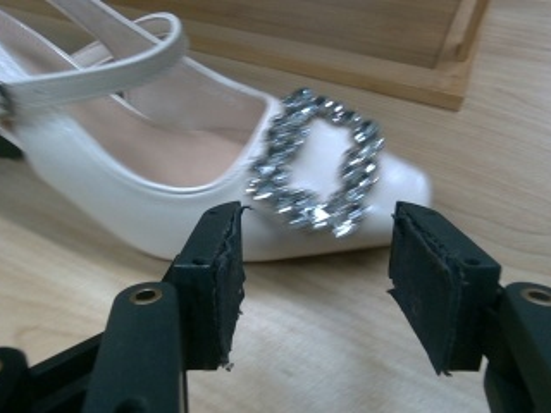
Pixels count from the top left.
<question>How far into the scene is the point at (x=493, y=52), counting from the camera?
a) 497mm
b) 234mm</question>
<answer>b</answer>
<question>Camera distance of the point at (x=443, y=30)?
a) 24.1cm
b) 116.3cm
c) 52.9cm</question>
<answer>a</answer>
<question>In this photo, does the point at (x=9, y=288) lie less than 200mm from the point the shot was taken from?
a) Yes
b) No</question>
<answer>a</answer>
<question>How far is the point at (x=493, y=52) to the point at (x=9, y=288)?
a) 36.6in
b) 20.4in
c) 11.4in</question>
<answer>c</answer>
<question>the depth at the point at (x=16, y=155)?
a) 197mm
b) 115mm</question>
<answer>a</answer>
